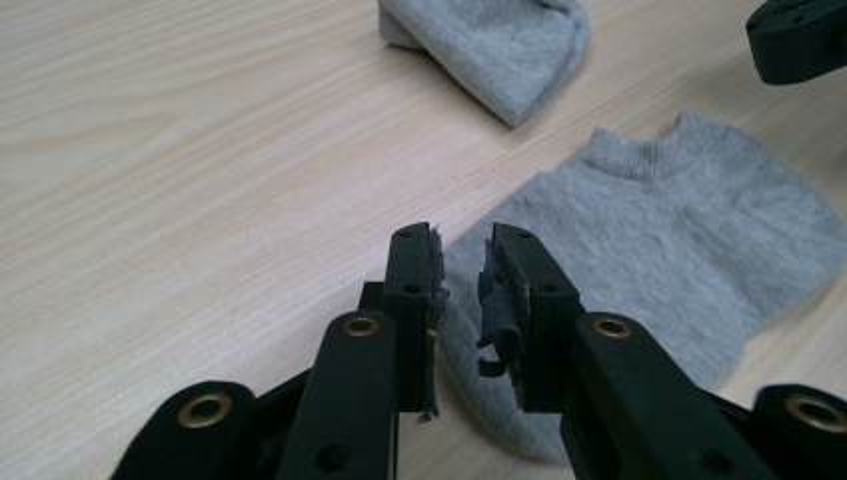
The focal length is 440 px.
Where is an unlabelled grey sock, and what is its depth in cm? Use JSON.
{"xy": [692, 237], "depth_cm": 14.1}
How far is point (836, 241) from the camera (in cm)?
14.1
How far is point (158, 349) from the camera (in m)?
0.120
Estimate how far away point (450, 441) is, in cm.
11.1
